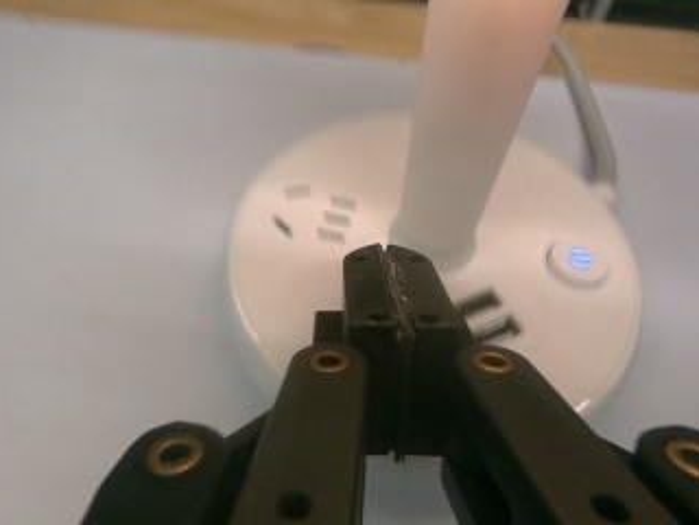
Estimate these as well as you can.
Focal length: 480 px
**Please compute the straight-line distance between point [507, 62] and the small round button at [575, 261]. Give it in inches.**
about 2.8 in

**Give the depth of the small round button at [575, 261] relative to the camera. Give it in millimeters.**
about 131 mm

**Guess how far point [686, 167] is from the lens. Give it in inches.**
about 8.0 in

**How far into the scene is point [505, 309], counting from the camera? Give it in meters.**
about 0.123 m

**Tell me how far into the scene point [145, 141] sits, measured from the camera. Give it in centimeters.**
about 19.8 cm

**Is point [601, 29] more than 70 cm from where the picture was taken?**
no

